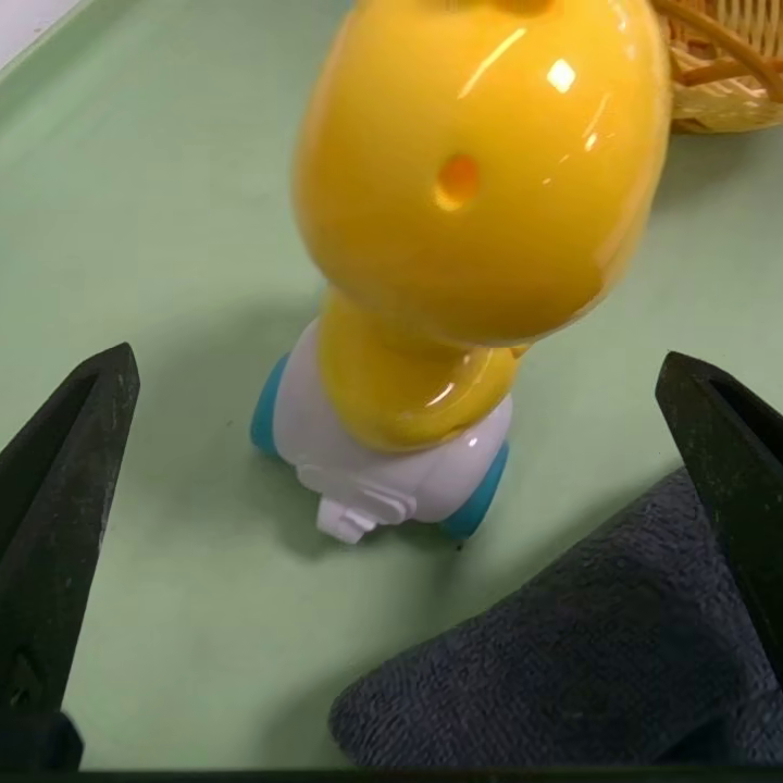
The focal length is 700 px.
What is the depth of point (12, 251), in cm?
19.4
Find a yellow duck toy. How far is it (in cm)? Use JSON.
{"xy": [480, 159], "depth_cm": 7.4}
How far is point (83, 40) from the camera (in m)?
0.218
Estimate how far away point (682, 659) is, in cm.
11.1
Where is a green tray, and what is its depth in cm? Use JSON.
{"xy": [73, 226], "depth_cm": 19.8}
